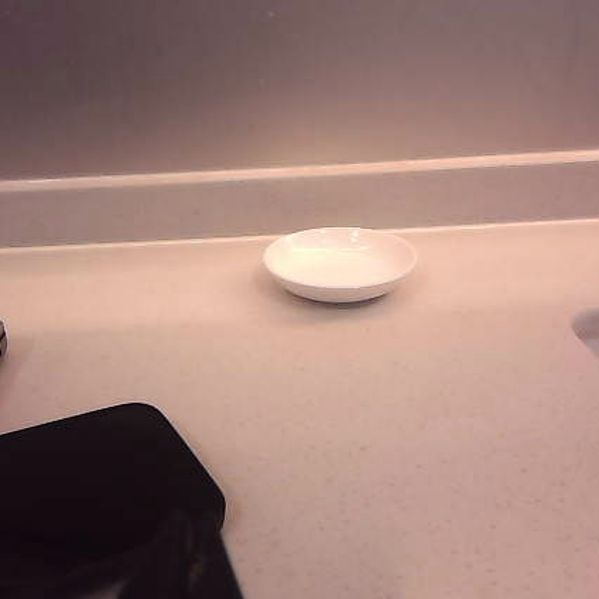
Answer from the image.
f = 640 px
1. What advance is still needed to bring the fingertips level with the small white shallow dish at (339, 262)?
33.3 centimeters
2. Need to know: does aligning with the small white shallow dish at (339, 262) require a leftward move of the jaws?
No
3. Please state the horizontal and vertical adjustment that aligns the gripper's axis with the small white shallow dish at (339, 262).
Right 6.1 centimeters, down 13.5 centimeters
